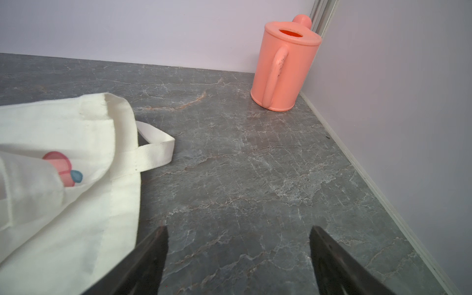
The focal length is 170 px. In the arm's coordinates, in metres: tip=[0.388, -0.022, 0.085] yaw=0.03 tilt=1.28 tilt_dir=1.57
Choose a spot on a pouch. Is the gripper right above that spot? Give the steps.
Pouch: at (77, 153)
Going straight down, the gripper lands at: (227, 269)
Error right in the image ≈ -0.148 m
Error up in the image ≈ 0.069 m
Image right, in the arm's axes = (cos(yaw), sin(yaw)) = (cos(0.03), sin(0.03)) = (1.000, 0.030)
Image up, in the arm's axes = (-sin(yaw), cos(yaw)) = (-0.030, 1.000)
Move = error right × image right + error up × image up = -0.148 × (1.000, 0.030) + 0.069 × (-0.030, 1.000) = (-0.150, 0.065) m
Goal = tip + move = (0.388, -0.022) + (-0.150, 0.065) = (0.238, 0.043) m
Distance to move = √((-0.150)² + 0.065²) = 0.163 m
Lined up (within 0.02 m)? 0.163 ≥ 0.02, so no
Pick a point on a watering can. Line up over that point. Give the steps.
Watering can: at (283, 68)
Going straight down, the gripper lands at: (227, 269)
Error right in the image ≈ 0.073 m
Error up in the image ≈ 0.242 m
Image right, in the arm's axes = (cos(yaw), sin(yaw)) = (cos(0.03), sin(0.03)) = (1.000, 0.030)
Image up, in the arm's axes = (-sin(yaw), cos(yaw)) = (-0.030, 1.000)
Move = error right × image right + error up × image up = 0.073 × (1.000, 0.030) + 0.242 × (-0.030, 1.000) = (0.066, 0.244) m
Goal = tip + move = (0.388, -0.022) + (0.066, 0.244) = (0.454, 0.222) m
Distance to move = √(0.066² + 0.244²) = 0.253 m
Already lined up (within 0.02 m)? 0.253 ≥ 0.02, so no
